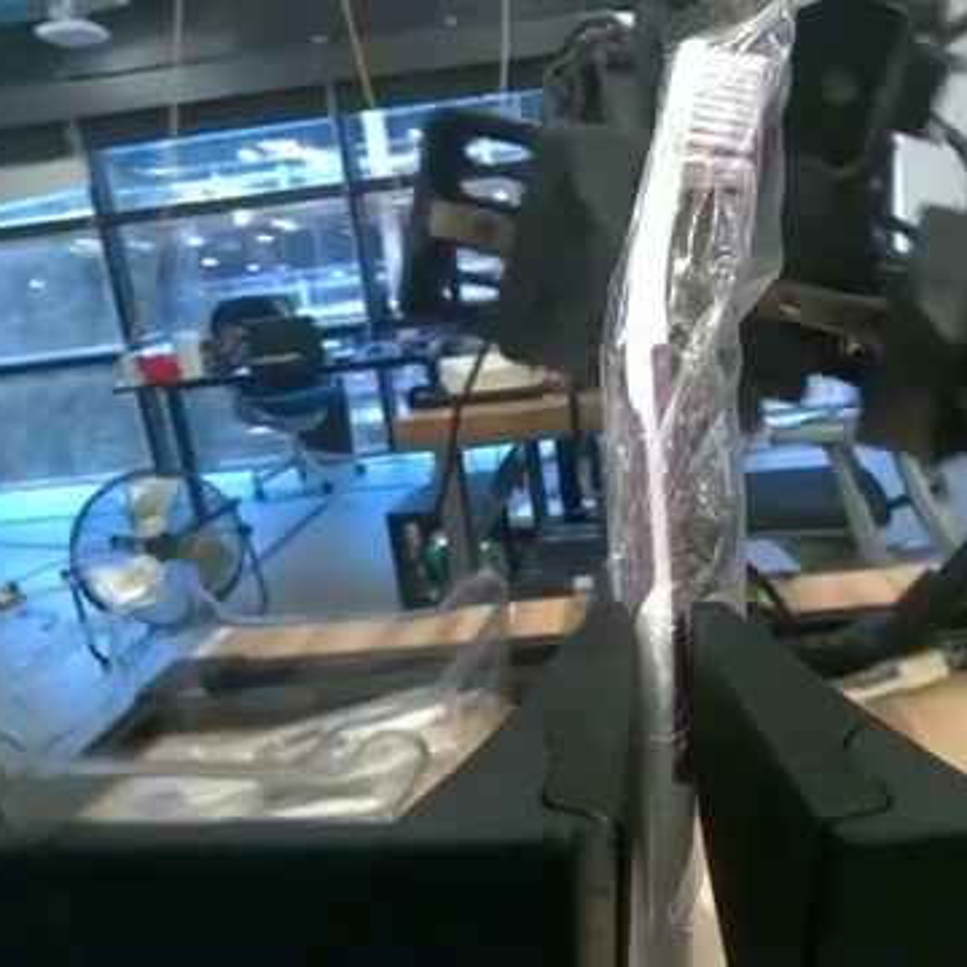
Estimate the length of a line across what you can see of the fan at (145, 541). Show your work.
True span ~ 62.0 cm
Endpoints: (77, 520), (243, 573)
Span in the image = sqrt((243 - 77)**2 + (573 - 520)**2) = 174 px
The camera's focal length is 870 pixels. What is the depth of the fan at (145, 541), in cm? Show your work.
Depth = focal length * true span / span in the image = 870 * 62.0 / 174 = 310.0 cm
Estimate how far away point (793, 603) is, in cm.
65.4
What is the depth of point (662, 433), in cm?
10.7
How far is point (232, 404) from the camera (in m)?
4.00
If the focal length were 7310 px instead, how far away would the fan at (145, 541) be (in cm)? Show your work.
Depth = focal length * true span / span in the image = 7310 * 62.0 / 174 = 2604.7 cm
